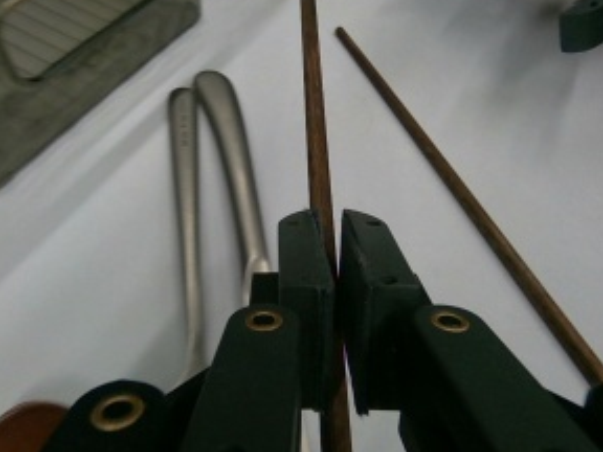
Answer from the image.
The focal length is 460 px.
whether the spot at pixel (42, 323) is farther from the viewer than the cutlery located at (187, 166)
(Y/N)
N
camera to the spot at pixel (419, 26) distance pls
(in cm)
~27.1cm
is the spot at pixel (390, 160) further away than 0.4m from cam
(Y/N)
N
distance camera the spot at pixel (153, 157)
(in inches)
~7.8in
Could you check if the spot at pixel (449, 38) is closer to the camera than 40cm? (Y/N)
Y
